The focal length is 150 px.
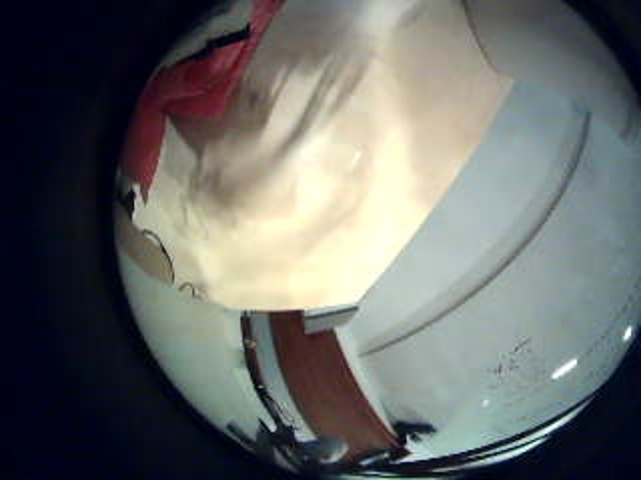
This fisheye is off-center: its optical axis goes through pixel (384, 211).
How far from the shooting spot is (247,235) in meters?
0.121

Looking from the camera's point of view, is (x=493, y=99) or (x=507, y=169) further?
(x=507, y=169)

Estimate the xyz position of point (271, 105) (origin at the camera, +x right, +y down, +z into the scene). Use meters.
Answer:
(-0.079, -0.075, 0.074)

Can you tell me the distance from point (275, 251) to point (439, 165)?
9.19 inches

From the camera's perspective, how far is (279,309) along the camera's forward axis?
232mm

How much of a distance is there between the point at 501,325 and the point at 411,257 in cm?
55.4

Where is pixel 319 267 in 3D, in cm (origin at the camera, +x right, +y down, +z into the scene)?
(-9.7, 8.3, 20.5)

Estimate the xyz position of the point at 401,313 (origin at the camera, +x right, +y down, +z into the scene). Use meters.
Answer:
(0.102, 0.613, 0.794)

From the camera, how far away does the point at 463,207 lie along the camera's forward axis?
2.051 feet

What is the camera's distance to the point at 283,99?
7.6 cm

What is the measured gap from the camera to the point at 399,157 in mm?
154

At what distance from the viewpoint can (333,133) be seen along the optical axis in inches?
4.32

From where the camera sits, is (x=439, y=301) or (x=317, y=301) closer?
(x=317, y=301)

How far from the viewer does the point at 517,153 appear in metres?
0.457

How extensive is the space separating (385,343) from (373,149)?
122.6 cm

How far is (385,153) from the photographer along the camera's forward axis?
143 millimetres

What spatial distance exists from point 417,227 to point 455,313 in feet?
1.985

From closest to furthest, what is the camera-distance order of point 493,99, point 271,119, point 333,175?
point 271,119, point 333,175, point 493,99

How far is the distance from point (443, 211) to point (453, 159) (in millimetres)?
540

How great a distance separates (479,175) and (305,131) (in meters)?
0.683

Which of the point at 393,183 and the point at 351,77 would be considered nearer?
the point at 351,77

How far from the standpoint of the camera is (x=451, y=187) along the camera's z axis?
67.4cm

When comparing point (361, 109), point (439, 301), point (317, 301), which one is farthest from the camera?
point (439, 301)
